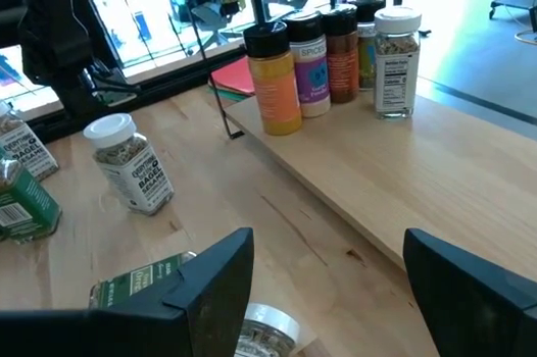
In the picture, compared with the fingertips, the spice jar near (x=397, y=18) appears higher.
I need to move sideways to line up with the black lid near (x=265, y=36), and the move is 43 mm left.
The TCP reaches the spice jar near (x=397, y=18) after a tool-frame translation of 76 mm right, 92 mm up and 235 mm forward.
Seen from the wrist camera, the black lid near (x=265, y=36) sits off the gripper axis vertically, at 78 mm up.
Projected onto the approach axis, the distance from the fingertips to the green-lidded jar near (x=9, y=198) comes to 206 mm.
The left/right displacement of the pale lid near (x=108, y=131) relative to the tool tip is 191 mm left.
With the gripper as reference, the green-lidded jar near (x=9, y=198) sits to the left.
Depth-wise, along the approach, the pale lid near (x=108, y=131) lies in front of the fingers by 211 mm.
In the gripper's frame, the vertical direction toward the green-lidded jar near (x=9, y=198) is down.
